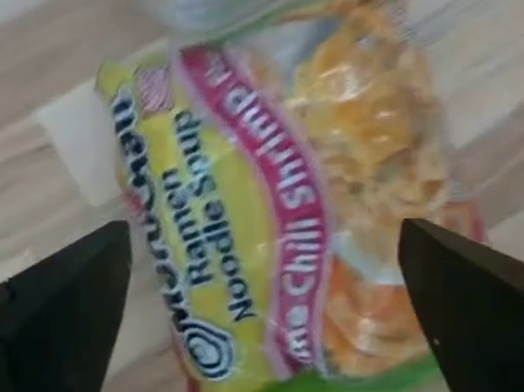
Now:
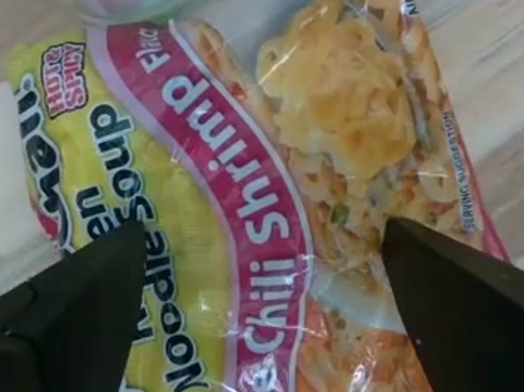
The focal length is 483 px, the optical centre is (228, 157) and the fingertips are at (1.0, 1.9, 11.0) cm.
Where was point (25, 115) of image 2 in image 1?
[120, 116]
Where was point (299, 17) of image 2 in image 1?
[322, 46]
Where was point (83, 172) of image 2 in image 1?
[167, 158]
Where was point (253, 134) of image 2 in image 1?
[289, 130]
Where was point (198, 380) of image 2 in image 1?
[250, 312]
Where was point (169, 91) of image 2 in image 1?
[230, 98]
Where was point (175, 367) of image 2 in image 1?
[234, 300]
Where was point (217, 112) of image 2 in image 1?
[263, 114]
